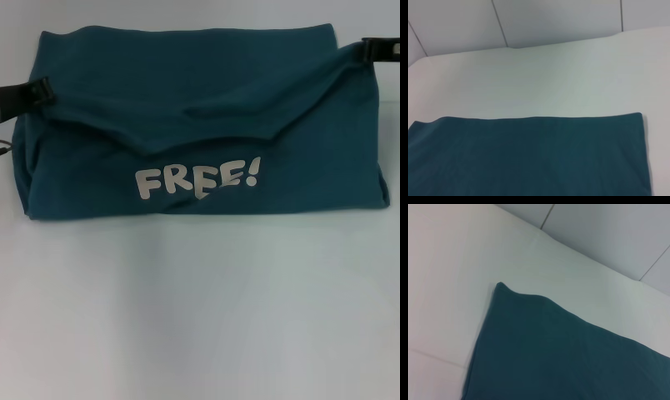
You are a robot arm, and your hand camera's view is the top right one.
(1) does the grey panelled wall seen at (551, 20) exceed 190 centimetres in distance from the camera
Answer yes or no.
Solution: No.
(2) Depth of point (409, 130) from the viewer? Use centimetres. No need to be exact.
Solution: 58 centimetres.
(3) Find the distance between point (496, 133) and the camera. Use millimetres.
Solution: 509 millimetres.
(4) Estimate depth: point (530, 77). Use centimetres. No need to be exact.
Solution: 67 centimetres.
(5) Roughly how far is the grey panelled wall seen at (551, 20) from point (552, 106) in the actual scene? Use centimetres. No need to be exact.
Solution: 36 centimetres.
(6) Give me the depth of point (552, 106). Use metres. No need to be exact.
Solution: 0.54 metres.
